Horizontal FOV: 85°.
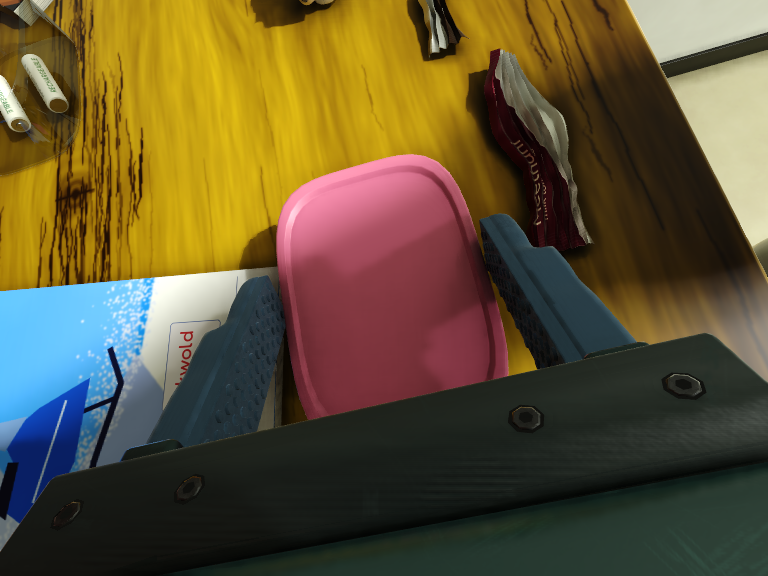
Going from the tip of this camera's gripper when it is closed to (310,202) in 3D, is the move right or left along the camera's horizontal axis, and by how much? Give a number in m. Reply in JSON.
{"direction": "left", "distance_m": 0.027}

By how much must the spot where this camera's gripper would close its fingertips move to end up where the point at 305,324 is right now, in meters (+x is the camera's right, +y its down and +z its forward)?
(-0.026, 0.020, 0.000)

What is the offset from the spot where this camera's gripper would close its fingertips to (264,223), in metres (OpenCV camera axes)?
(-0.057, -0.025, 0.054)

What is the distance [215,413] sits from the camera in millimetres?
98

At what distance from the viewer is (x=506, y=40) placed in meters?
0.21

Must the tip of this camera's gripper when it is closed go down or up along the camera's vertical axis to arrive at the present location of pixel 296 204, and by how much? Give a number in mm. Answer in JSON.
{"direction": "up", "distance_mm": 26}

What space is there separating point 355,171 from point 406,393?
0.09 meters

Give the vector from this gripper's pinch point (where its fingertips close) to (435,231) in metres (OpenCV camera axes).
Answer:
(0.021, -0.014, 0.001)

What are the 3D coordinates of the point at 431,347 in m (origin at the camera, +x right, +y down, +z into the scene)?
(0.016, 0.020, 0.143)

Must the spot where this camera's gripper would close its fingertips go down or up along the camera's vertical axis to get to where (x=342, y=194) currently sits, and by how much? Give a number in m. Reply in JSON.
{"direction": "up", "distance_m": 0.030}

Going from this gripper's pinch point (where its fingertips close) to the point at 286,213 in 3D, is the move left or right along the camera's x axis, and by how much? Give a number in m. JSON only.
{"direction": "left", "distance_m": 0.036}

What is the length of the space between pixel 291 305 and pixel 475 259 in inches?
2.69

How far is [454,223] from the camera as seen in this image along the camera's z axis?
0.15 m

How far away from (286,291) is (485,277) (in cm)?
7.2

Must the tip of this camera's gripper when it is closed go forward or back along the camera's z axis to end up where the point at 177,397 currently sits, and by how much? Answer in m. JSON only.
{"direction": "back", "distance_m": 0.049}

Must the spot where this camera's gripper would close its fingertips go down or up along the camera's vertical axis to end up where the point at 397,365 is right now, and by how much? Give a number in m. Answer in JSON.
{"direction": "down", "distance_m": 0.033}

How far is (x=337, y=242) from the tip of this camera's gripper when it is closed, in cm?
2.0

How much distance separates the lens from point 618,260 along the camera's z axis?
17.4 centimetres

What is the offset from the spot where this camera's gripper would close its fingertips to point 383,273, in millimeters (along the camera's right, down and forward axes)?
(2, 1, 0)

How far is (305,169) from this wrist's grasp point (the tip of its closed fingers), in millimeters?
87
